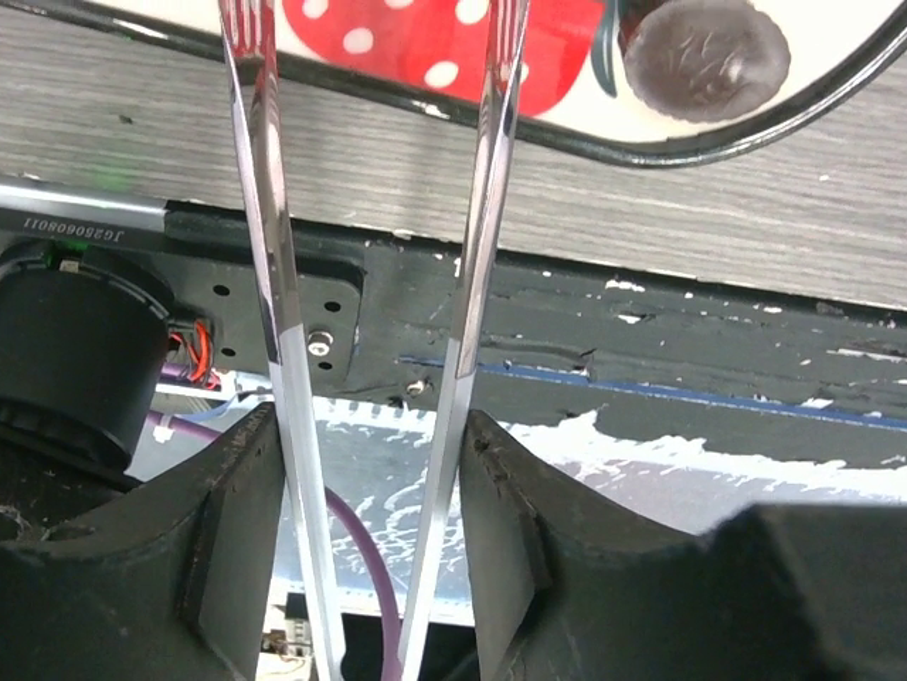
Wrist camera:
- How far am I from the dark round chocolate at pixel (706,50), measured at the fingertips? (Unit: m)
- 0.109 metres
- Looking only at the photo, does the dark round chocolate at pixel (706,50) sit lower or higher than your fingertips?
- higher
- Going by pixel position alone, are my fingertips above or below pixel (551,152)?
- below
